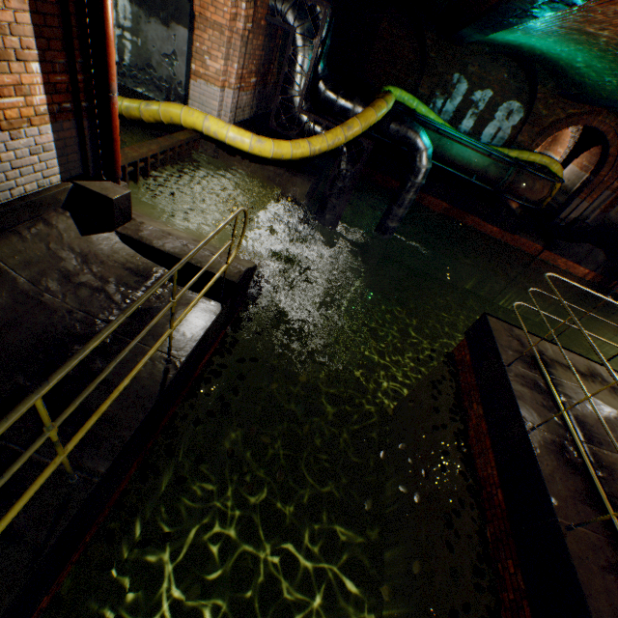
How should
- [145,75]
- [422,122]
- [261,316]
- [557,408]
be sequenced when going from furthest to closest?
[422,122]
[261,316]
[145,75]
[557,408]

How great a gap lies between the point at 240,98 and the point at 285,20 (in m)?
1.91

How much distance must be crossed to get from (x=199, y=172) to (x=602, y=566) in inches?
348

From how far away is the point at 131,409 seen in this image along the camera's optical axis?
2863mm

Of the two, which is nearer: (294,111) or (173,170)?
(173,170)

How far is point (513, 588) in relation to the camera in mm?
3795

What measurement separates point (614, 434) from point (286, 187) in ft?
25.3

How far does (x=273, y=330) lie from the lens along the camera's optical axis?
10570 millimetres

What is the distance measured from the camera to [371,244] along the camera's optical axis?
10938 mm

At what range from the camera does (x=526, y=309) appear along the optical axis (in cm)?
1686

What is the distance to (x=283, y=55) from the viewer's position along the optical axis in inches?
350

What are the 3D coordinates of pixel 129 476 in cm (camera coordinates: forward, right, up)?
(345, -200, -187)

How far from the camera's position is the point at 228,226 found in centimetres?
616

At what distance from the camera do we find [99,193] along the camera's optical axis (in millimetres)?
3805

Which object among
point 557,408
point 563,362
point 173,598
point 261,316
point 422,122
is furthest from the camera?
point 422,122

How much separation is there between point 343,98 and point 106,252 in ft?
25.0

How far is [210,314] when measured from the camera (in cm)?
400

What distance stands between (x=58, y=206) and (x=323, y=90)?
7.47 metres

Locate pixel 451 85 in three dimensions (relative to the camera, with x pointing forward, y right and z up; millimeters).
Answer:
(13656, 6295, 9879)

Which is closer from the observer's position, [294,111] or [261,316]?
[294,111]

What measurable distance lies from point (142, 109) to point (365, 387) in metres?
9.56

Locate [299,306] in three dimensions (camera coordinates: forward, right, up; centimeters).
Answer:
(1214, -36, 9)

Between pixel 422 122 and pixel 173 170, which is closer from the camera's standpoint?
pixel 173 170
